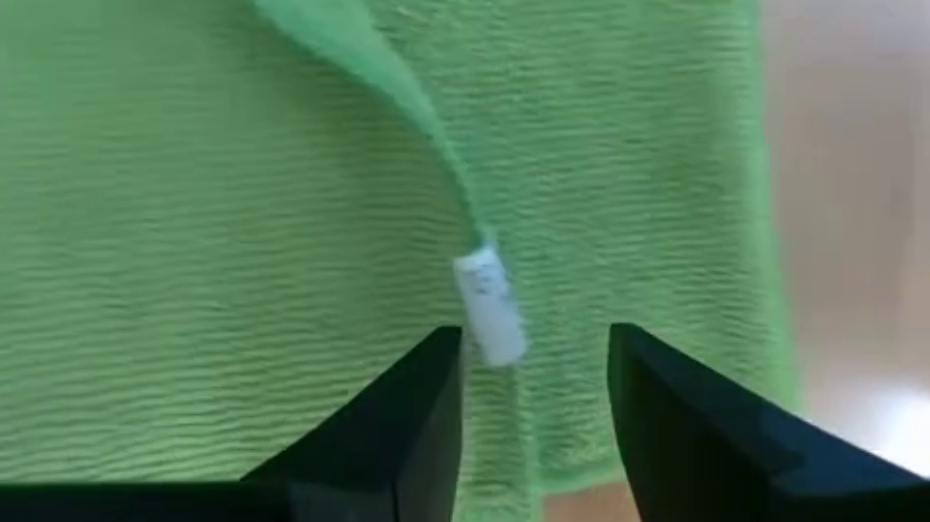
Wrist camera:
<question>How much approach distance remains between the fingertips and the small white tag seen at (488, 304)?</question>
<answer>0.6cm</answer>
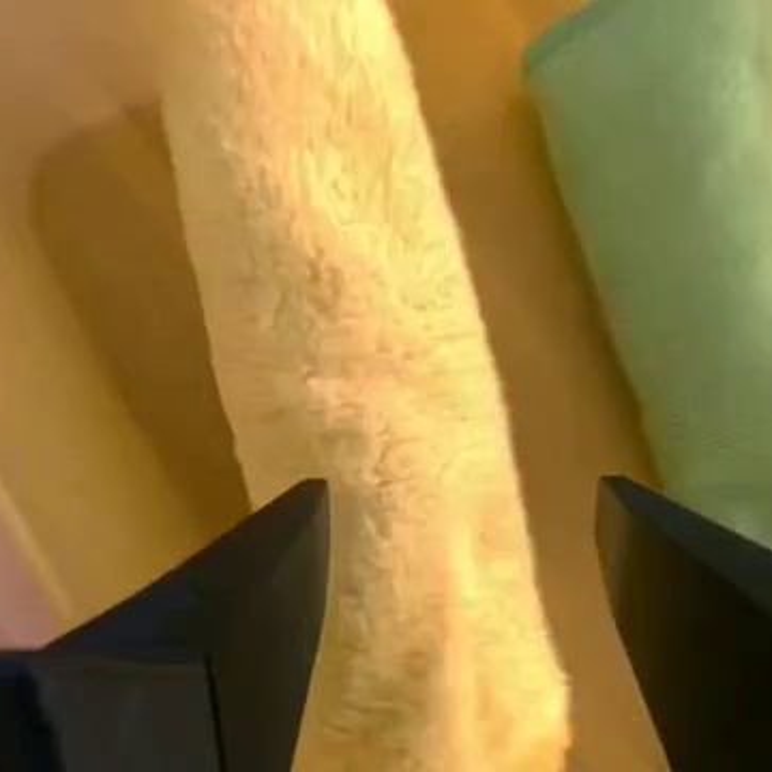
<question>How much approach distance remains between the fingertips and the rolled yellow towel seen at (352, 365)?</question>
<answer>1.4cm</answer>
